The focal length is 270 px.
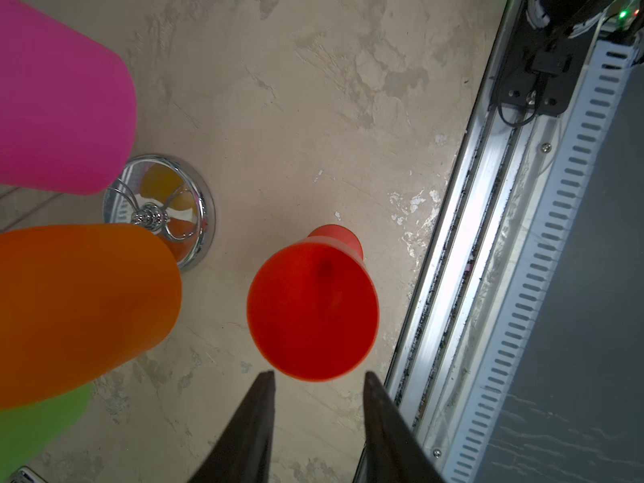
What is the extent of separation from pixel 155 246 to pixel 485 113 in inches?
13.15

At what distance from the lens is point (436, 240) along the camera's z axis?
0.316m

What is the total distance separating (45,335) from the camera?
10.6 centimetres

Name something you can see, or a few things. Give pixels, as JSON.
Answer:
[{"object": "red wine glass", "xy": [312, 305]}]

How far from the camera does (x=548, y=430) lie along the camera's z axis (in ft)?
1.063

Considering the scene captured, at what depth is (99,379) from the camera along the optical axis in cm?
39.9

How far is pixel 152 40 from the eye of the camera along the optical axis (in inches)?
12.66

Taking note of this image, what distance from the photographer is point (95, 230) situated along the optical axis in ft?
0.464

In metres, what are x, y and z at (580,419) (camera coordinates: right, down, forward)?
(0.291, 0.186, 0.318)

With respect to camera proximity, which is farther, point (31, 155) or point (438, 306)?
point (438, 306)

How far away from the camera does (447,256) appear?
1.042 ft

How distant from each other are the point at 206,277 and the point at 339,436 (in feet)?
0.853

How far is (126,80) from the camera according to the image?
146mm

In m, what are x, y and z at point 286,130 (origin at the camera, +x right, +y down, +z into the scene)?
(-0.042, -0.124, 0.317)

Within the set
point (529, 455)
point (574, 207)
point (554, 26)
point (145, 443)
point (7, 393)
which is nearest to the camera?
point (7, 393)

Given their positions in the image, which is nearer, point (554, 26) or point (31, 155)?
point (31, 155)

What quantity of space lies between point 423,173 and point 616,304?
24.1cm

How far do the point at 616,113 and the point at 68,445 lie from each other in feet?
2.694
